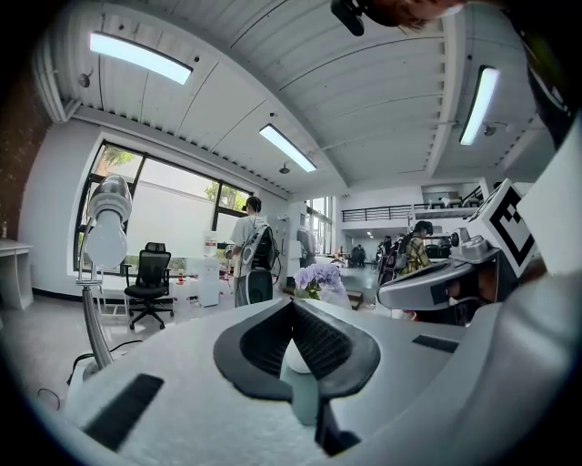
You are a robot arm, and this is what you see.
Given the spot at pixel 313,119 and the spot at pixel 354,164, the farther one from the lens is the spot at pixel 354,164.
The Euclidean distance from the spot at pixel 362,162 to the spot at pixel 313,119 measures 1.40 m.
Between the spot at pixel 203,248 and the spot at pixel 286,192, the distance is 2.91 m.
